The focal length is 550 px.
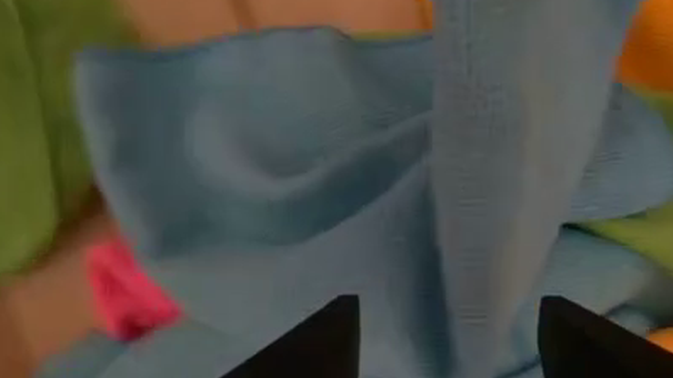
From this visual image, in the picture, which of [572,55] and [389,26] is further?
[389,26]

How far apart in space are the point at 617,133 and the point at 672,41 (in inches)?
3.50

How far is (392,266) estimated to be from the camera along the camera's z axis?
14.7cm

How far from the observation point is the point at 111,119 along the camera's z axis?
0.613ft

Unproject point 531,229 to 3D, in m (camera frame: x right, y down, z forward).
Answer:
(0.045, 0.009, 0.123)

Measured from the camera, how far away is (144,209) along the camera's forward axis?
0.173m

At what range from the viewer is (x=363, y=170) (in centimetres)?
17.2

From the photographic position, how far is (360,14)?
248 mm

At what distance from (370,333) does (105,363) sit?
9.5cm

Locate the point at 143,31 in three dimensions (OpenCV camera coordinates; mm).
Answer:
(-77, -63, 239)

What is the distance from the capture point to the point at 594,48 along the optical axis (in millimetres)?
129

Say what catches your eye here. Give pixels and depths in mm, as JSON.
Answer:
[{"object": "raised blue ridge", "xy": [490, 207], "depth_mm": 107}]

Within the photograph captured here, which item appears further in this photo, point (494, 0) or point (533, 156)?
point (533, 156)

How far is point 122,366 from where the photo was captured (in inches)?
7.04

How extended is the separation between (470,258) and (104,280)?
13.5 cm

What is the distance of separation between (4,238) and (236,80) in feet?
0.331

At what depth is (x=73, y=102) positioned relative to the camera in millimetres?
210

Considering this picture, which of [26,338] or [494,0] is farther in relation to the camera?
[26,338]
